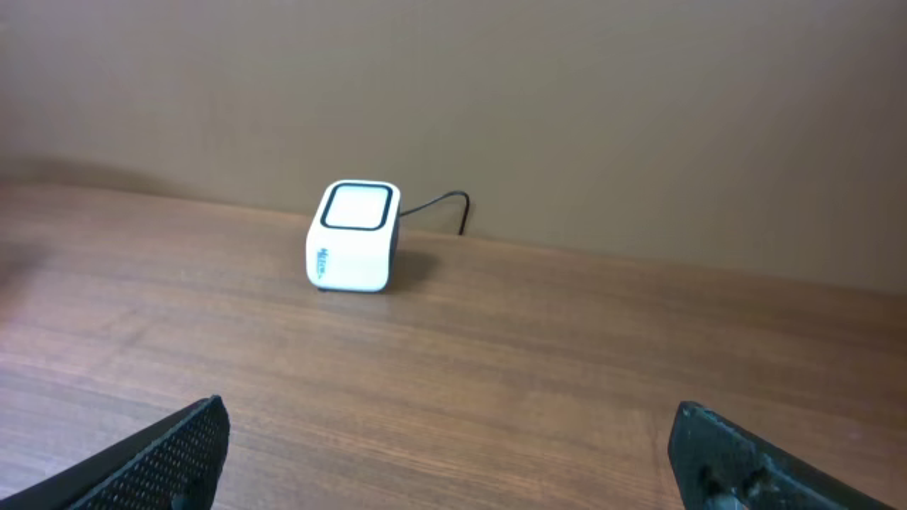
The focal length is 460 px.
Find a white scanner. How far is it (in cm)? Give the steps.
Position in the image: (350, 241)
Endpoints: (310, 232), (396, 238)
Size in the image = sqrt((396 - 310)^2 + (238 - 232)^2) = 86 px
Physical size ≈ 9.2 cm
Distance = focal length * physical size / size in the image = 460 * 9.2 / 86 = 49.2 cm
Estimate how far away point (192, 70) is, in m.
0.642
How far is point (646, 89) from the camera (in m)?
0.522
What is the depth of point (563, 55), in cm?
52.7
